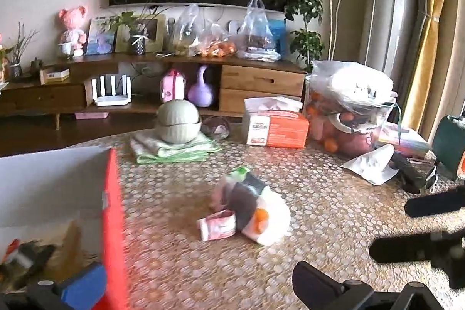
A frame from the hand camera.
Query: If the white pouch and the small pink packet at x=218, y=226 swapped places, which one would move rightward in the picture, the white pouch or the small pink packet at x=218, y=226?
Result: The small pink packet
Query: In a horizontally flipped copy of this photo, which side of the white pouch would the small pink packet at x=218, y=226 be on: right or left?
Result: Right
